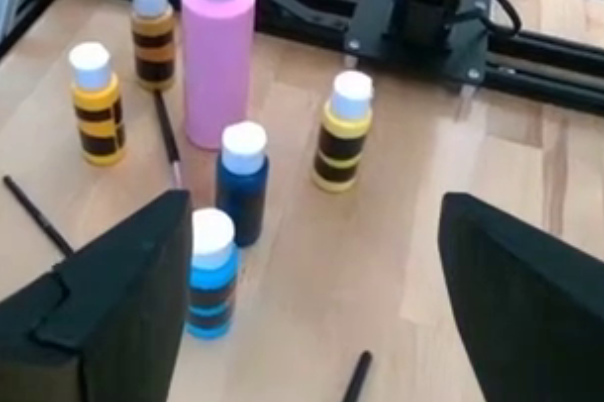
**Ignore everything else; how wide is the blue bottle at x=240, y=163 (centimeters)? Roughly is fine.**
3

**What's the camera depth reading for the white cap at x=210, y=220 (centimeters)? Roughly is fine.**
35

**Please tell me the depth of the blue bottle at x=240, y=163 as seen from the camera. Use centimeters. Roughly is fine.**
39

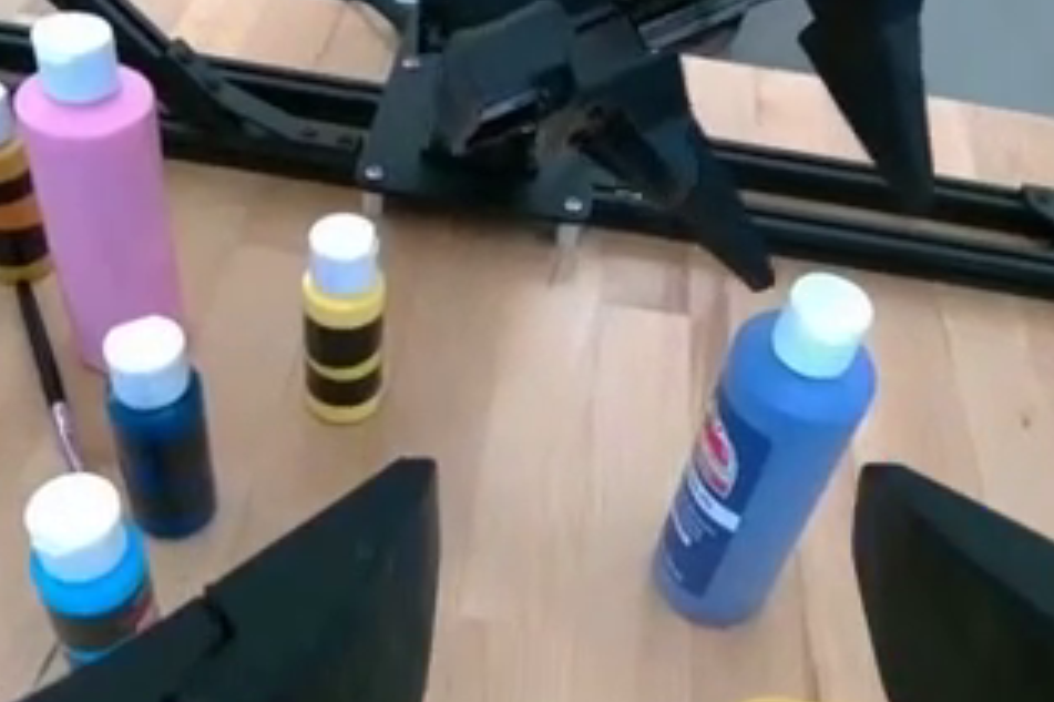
**What's the camera depth reading for the white cap at x=822, y=317 (centimeters)? Roughly is fine.**
34

**Please tell me the depth of the blue bottle at x=796, y=384 as seen from the camera. Use centimeters. Roughly is fine.**
35

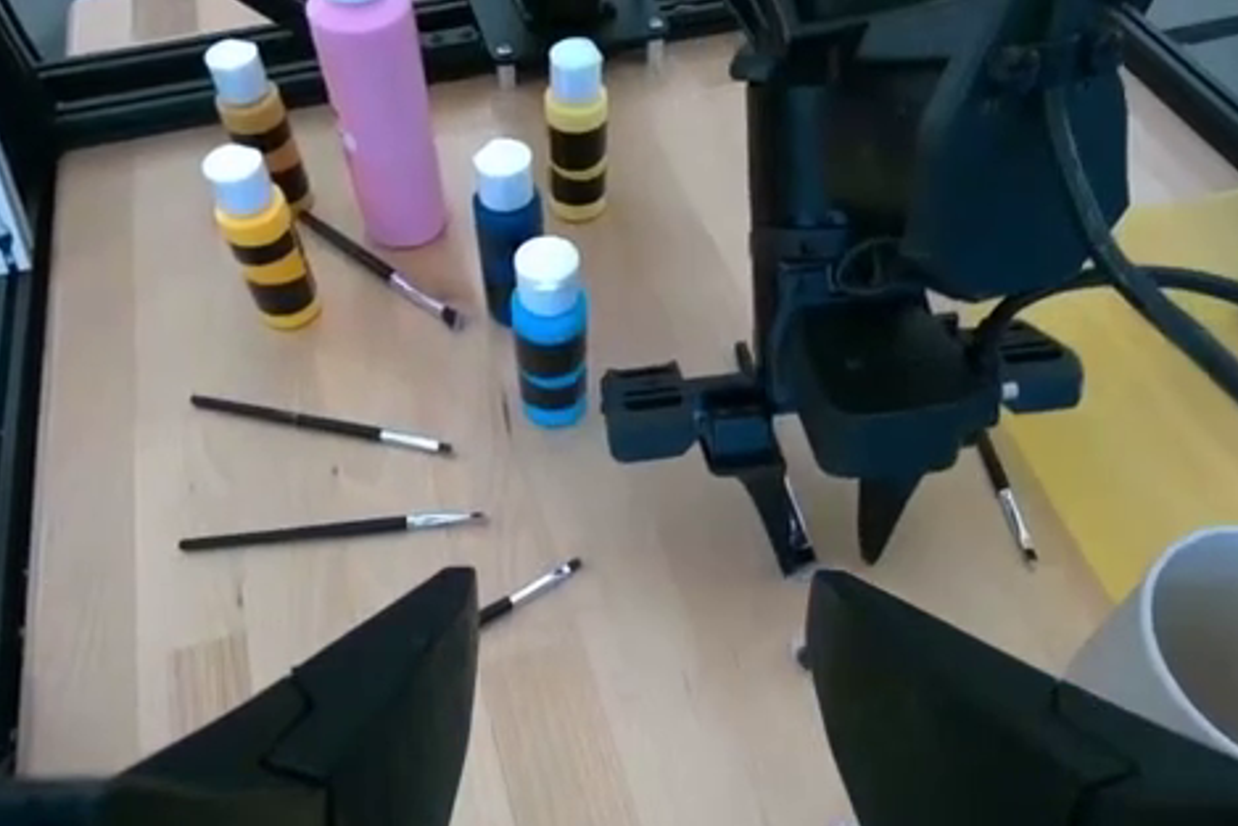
**What's the camera depth reading for the blue bottle at x=550, y=299 (centimeters)? Roughly is fine.**
36

**Please tell me the depth of the white cap at x=502, y=162 as seen from the camera. Use centimeters. Roughly is fine.**
39

